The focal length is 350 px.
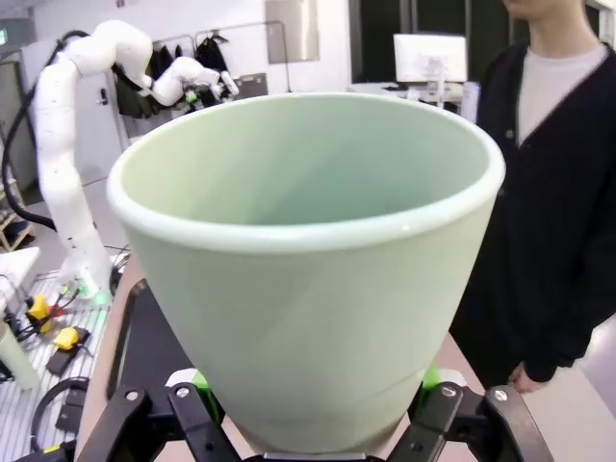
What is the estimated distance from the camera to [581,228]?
1.424ft

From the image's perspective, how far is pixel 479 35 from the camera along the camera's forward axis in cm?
402.3

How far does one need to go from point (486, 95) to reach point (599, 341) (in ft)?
5.26

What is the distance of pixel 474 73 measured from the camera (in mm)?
4131

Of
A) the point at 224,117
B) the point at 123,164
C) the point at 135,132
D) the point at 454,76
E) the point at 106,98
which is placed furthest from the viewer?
the point at 135,132

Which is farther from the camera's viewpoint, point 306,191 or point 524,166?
point 524,166

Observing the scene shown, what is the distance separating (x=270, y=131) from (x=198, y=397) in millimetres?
86

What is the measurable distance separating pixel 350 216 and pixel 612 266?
530mm

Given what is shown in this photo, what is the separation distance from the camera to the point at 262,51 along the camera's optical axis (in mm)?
3777

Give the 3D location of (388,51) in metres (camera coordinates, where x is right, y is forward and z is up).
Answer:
(1.032, 4.089, 2.492)

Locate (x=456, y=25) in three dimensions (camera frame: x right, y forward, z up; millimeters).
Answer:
(2059, 3968, 3017)

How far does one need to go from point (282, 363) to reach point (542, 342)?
2.234ft

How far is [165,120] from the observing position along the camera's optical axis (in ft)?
12.57

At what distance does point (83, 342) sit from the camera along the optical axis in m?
0.71

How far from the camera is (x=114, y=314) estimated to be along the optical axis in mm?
602

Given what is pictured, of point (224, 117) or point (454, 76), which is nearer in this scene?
point (224, 117)

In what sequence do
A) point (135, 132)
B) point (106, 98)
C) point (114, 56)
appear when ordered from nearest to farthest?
1. point (114, 56)
2. point (106, 98)
3. point (135, 132)

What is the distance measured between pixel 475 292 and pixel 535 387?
0.822 feet

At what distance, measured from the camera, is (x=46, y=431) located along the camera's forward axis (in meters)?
0.50

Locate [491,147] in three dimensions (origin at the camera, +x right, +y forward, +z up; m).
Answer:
(0.038, 0.065, 0.019)

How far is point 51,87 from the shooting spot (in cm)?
60.3

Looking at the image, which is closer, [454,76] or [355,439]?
[355,439]

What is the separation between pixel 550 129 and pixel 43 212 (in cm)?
434.8
